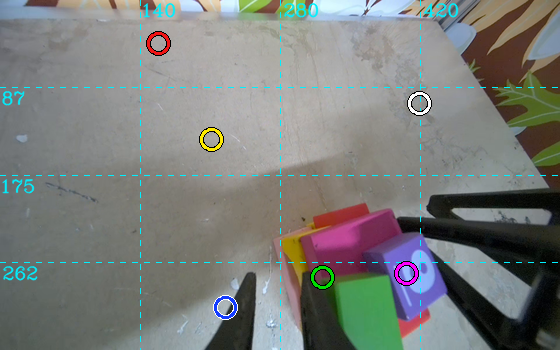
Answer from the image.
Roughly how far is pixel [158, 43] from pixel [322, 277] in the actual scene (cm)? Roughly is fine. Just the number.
22
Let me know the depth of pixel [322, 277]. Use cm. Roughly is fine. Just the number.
10
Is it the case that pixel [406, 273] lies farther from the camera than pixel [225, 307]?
No.
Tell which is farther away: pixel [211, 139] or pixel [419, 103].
pixel [419, 103]
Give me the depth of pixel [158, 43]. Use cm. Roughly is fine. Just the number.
18
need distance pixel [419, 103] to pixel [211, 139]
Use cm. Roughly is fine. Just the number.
28
